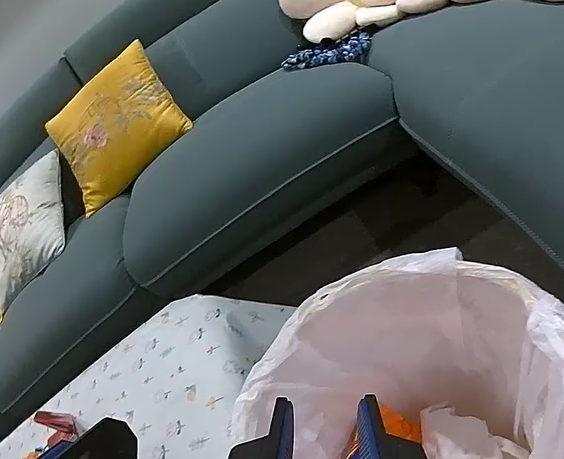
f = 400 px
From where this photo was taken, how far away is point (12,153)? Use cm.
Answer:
From the lens, point (12,153) is about 125 centimetres away.
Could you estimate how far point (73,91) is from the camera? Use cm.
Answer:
The distance from the camera to point (73,91) is 124 centimetres.
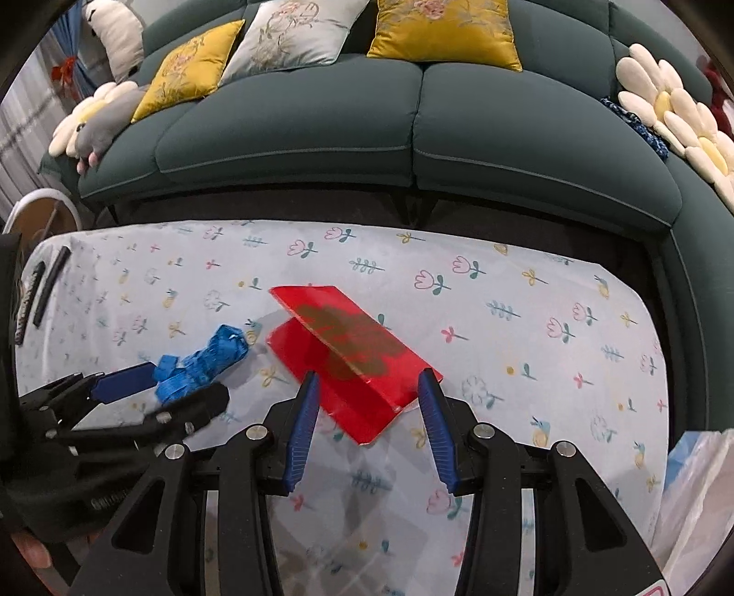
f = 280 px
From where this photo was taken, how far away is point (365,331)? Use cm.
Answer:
From the lens, point (365,331) is about 15 centimetres away.
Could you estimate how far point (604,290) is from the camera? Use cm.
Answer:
The distance from the camera to point (604,290) is 17 centimetres.
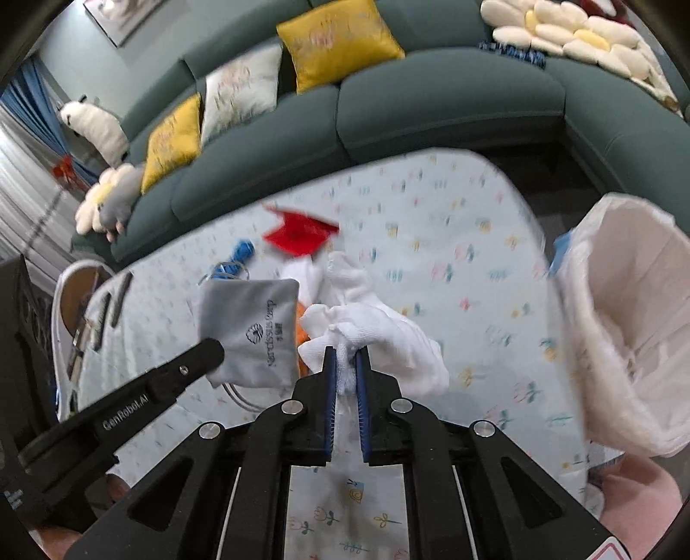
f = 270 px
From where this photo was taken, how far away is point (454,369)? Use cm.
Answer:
From the lens, point (454,369) is about 19 centimetres away.
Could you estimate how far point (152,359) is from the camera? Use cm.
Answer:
The distance from the camera to point (152,359) is 34 centimetres.
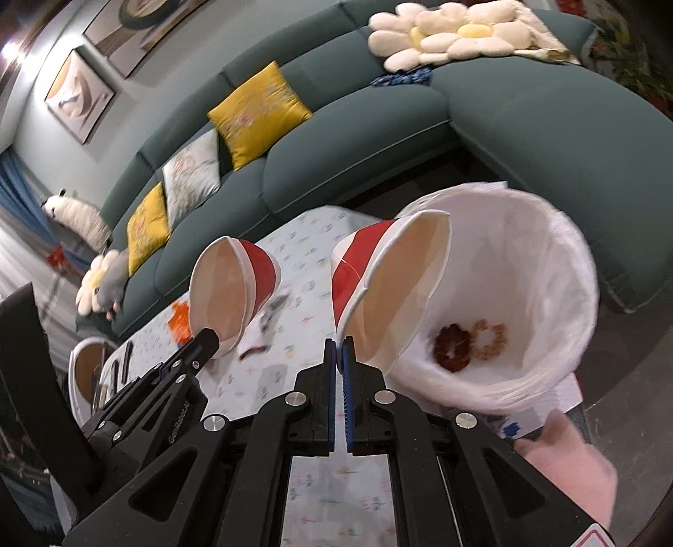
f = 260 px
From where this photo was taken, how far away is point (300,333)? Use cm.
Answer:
From the lens, point (300,333) is about 33 centimetres away.
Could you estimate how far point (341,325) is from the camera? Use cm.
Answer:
The distance from the camera to point (341,325) is 12 centimetres.
